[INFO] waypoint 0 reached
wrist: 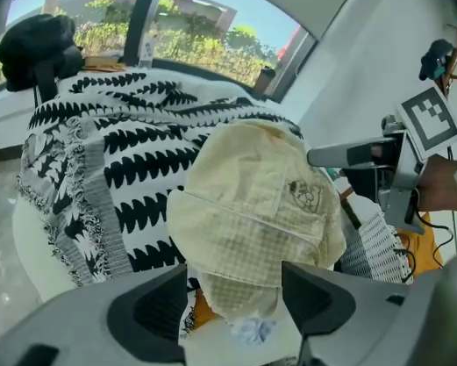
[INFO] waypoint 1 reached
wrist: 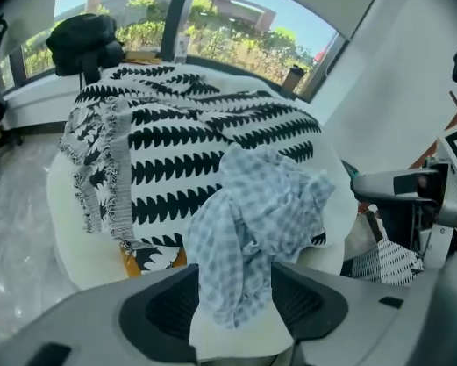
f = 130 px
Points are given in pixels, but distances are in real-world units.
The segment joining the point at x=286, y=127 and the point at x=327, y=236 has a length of 11.4 inches.
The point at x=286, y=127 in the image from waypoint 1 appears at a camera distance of 11.7 inches.
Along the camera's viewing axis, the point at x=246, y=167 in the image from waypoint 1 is 7.9 inches out.
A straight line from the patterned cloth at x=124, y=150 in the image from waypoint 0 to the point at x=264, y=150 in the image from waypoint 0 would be 7.5 inches long.
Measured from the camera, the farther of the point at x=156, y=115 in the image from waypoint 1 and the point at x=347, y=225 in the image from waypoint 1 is the point at x=347, y=225 in the image from waypoint 1.
